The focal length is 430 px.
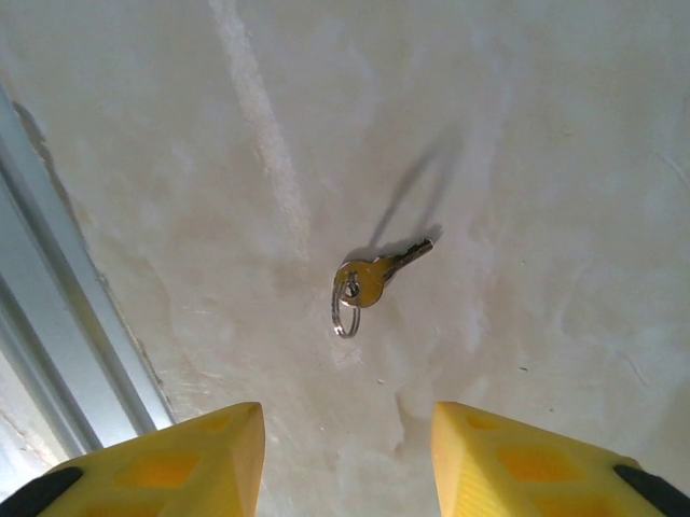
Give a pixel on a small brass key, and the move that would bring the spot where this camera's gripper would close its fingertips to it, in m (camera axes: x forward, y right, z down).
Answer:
[372, 282], offset (0.024, 0.007, -0.030)

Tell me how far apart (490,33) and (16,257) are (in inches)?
6.25

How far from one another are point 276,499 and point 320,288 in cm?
9.3

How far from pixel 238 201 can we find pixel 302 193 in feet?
0.06

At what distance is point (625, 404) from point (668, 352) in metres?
0.02

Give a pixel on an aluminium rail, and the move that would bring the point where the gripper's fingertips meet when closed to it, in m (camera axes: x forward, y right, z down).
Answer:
(65,324), offset (0.056, -0.100, -0.013)

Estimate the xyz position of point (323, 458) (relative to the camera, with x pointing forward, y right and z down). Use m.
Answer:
(0.148, -0.007, 0.068)

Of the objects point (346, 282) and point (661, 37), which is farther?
point (346, 282)

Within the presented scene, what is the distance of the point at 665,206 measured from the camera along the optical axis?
9.8 cm

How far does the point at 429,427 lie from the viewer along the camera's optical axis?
13.4cm

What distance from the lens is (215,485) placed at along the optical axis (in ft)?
0.20

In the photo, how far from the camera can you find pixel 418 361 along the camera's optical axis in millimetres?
126

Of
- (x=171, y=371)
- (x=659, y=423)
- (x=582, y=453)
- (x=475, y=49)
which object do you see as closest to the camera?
(x=582, y=453)

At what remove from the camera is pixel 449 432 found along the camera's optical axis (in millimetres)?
80

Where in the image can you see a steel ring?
(345,312)

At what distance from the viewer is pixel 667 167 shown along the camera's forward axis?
0.10m

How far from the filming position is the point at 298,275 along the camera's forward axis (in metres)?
0.12

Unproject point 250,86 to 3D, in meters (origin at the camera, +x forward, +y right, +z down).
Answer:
(0.107, -0.024, -0.045)

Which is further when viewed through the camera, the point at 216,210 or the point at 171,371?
the point at 171,371

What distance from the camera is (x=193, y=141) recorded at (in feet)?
0.38
